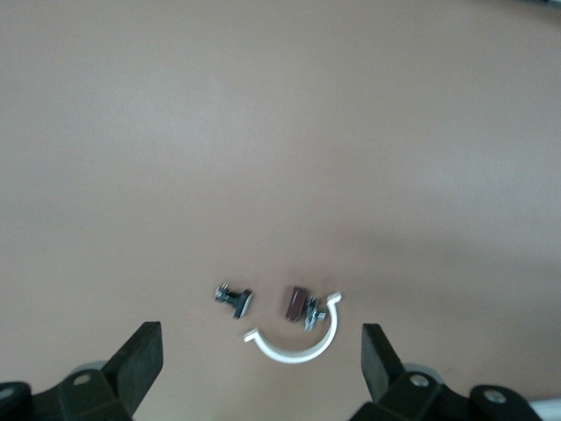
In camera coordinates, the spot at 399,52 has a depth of 593 millimetres.
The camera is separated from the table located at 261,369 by 670 millimetres.
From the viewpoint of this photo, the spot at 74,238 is 647 millimetres away.
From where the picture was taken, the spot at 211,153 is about 622 millimetres away.
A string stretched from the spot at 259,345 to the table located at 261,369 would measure 64 millimetres.
